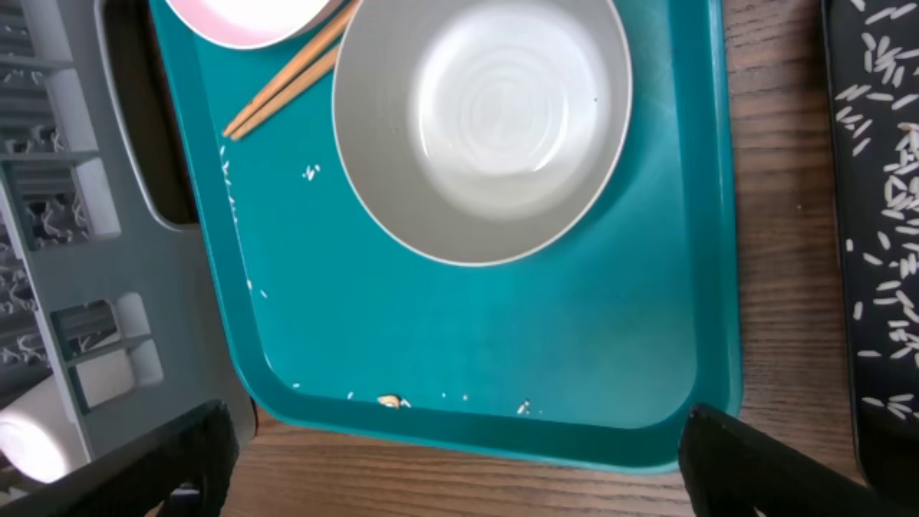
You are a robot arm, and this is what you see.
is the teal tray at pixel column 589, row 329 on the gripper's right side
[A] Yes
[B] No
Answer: A
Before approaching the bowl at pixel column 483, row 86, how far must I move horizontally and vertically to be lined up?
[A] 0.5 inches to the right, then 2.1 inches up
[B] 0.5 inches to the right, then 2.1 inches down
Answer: A
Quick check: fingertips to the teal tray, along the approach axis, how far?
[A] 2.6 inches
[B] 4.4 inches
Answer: B
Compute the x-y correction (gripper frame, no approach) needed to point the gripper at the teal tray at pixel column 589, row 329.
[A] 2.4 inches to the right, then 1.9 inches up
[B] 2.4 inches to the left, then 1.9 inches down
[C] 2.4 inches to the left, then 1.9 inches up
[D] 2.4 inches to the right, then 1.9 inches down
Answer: D
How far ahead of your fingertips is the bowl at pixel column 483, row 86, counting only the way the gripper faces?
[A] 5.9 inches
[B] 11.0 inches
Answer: A
